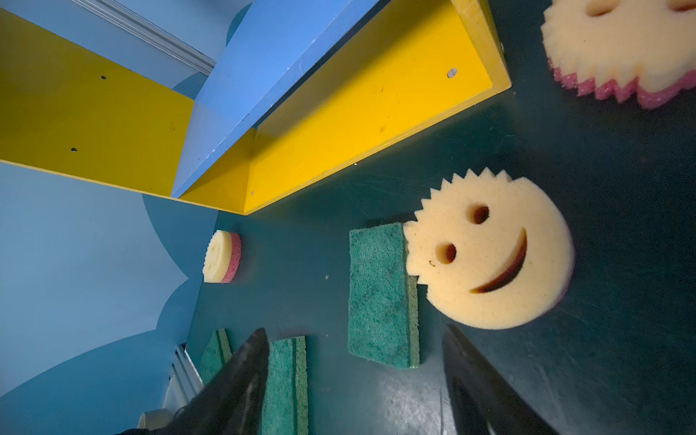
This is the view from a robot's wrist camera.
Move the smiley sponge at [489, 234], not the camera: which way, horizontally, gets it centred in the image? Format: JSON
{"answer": "left"}
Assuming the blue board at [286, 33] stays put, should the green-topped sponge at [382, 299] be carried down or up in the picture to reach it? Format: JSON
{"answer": "up"}
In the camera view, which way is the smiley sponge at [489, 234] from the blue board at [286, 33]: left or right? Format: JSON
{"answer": "right"}
